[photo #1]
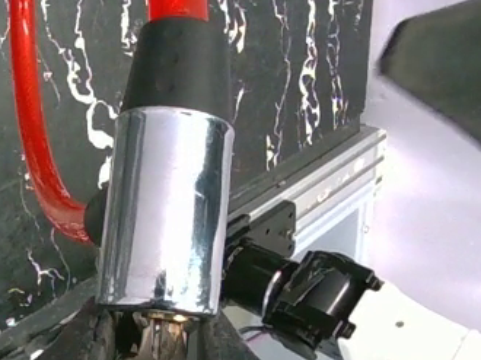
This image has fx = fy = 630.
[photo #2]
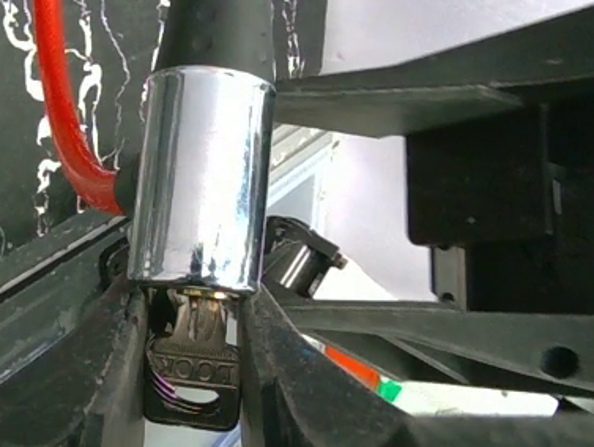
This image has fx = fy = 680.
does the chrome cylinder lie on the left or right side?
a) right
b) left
b) left
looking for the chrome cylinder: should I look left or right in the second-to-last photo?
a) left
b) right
a) left
